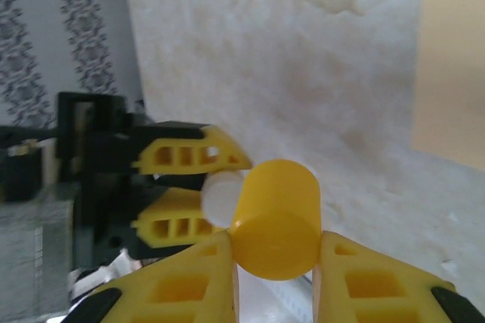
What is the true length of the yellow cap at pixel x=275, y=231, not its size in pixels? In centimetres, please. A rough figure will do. I'd say 3 cm.
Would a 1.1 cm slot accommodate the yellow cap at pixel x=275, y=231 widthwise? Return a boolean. false
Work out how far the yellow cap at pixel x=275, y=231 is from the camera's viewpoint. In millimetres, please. About 83 mm.
